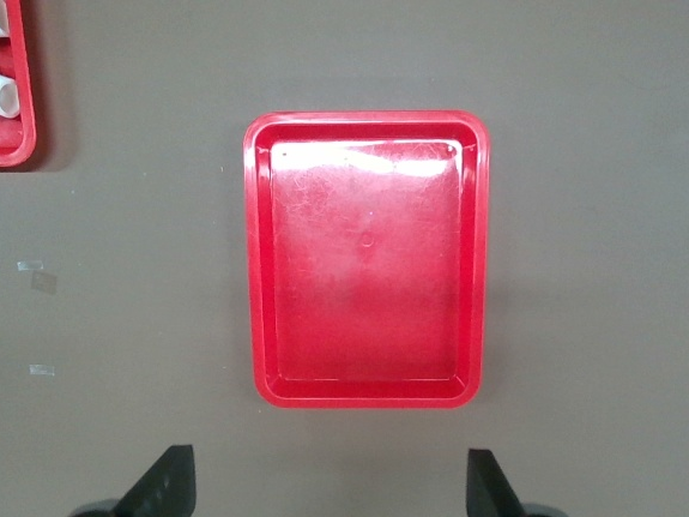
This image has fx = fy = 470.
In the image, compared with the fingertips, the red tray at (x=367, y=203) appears higher.
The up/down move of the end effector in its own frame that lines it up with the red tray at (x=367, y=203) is 0.12 m up.
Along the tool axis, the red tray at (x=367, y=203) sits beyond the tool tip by 0.38 m.
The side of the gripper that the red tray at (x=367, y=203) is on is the right.
